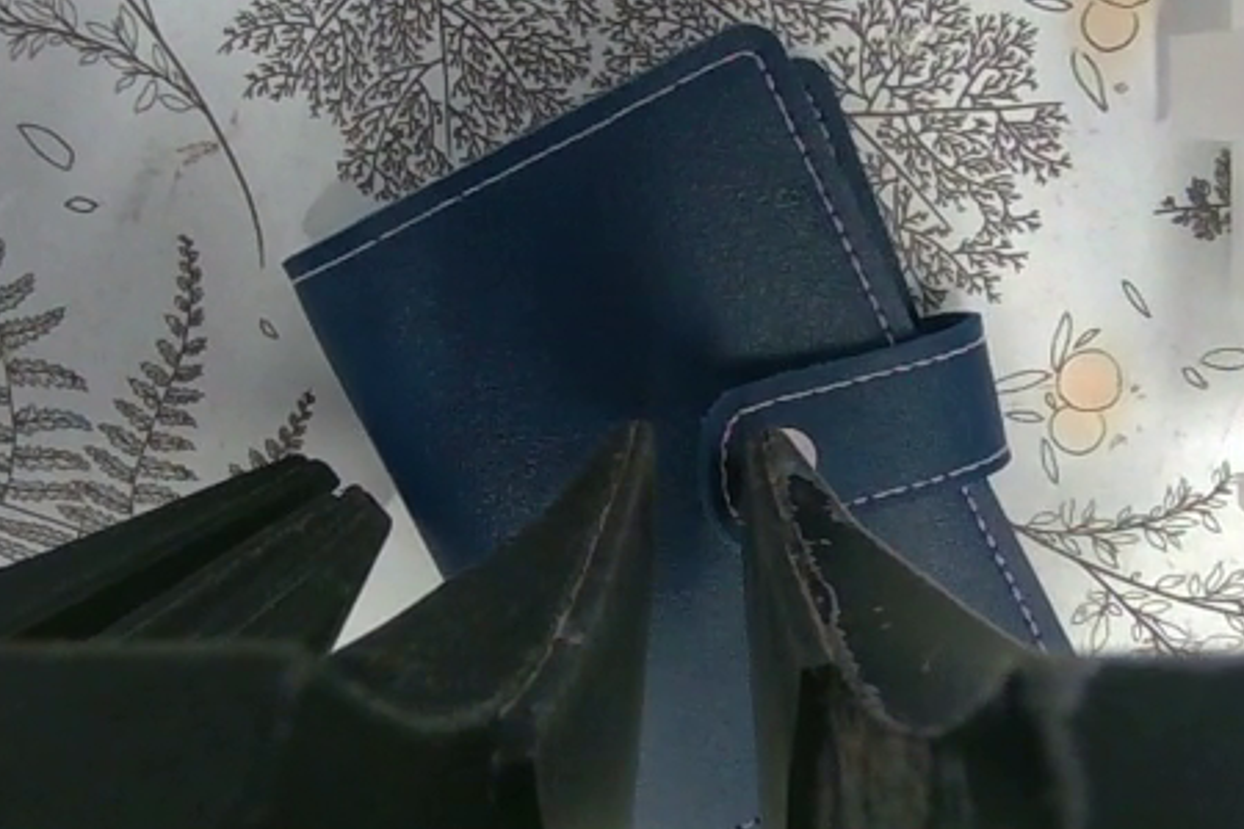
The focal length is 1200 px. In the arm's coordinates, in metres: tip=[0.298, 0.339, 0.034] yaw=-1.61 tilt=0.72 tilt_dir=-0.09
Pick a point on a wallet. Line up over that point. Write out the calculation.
Wallet: pixel (637, 274)
Where the gripper would land: (694, 441)
Offset right in the picture ≈ -0.007 m
Offset up in the picture ≈ 0.022 m
Picture right, in the arm's axes = (cos(yaw), sin(yaw)) = (cos(-1.61), sin(-1.61)) = (-0.039, -0.999)
Picture up, in the arm's axes = (-sin(yaw), cos(yaw)) = (0.999, -0.039)
Move = offset right · picture right + offset up · picture up = -0.007 · (-0.039, -0.999) + 0.022 · (0.999, -0.039) = (0.022, 0.006) m
Goal = tip + move = (0.298, 0.339) + (0.022, 0.006) = (0.320, 0.345) m
Length of the move = √(0.022² + 0.006²) = 0.023 m
Lined up before moving (within 0.02 m)? 0.023 ≥ 0.02, so no
